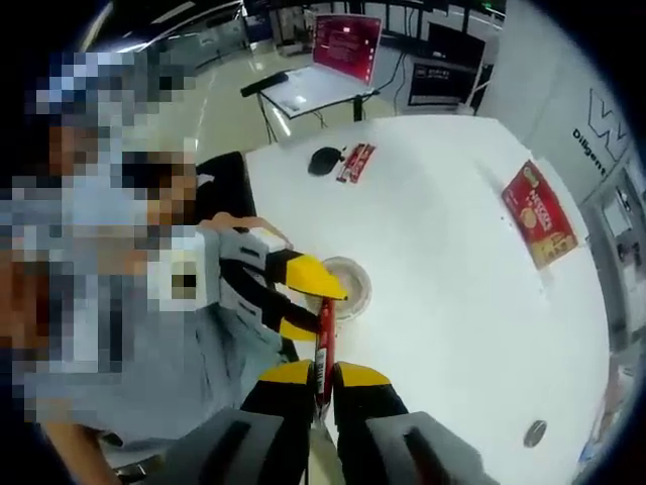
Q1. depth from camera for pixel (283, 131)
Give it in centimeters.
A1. 163.7 centimeters

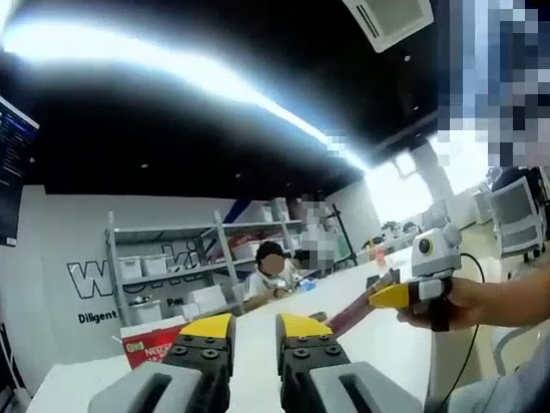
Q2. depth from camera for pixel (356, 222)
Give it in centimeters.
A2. 556.4 centimeters

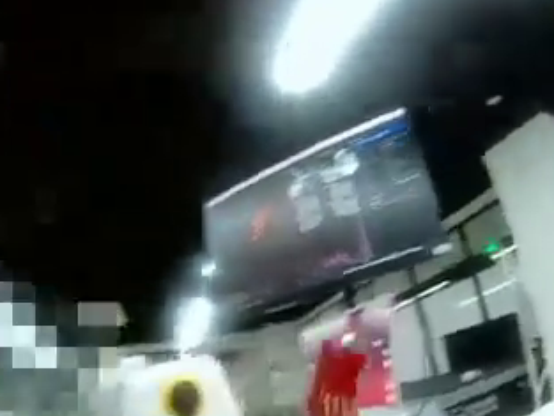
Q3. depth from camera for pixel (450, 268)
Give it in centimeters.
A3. 404.6 centimeters

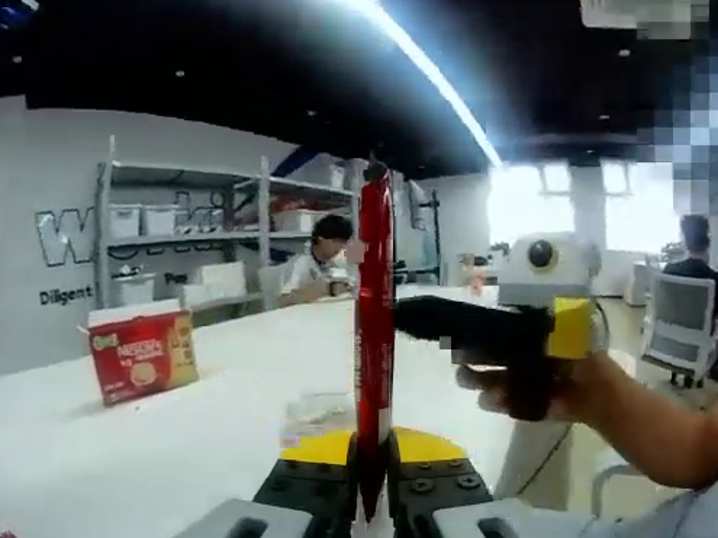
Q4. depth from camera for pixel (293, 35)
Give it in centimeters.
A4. 179.4 centimeters

